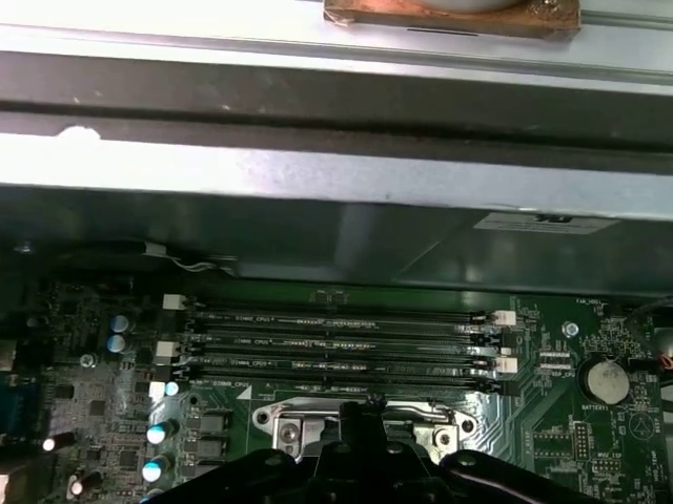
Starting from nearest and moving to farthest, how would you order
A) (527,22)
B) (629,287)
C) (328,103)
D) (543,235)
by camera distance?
(328,103), (543,235), (629,287), (527,22)

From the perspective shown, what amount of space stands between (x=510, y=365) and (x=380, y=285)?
0.068 meters

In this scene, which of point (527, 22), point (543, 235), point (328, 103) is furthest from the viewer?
point (527, 22)

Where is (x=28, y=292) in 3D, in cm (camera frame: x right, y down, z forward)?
(-12.4, 1.4, 16.6)

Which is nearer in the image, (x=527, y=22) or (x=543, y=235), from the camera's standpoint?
(x=543, y=235)

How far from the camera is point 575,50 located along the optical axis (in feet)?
0.832

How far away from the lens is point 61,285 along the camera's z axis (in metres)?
0.200

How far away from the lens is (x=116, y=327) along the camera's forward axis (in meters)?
0.188

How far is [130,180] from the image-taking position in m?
0.055

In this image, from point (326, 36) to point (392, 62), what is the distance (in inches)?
1.69

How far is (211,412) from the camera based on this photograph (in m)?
0.190

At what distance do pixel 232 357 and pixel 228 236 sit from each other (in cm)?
8.0

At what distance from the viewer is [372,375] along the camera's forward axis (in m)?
0.196

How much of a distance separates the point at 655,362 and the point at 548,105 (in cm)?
20.6

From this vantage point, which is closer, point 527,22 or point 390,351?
point 390,351

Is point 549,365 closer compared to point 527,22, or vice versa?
point 549,365

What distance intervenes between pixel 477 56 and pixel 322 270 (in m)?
0.174

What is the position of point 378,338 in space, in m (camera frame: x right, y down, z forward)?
(0.020, 0.039, 0.199)

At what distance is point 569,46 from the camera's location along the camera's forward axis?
10.01 inches

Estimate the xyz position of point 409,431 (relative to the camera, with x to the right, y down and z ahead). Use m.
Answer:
(0.034, 0.078, 0.187)

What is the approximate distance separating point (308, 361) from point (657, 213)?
160mm

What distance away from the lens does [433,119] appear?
56mm

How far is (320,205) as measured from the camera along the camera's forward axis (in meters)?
0.059
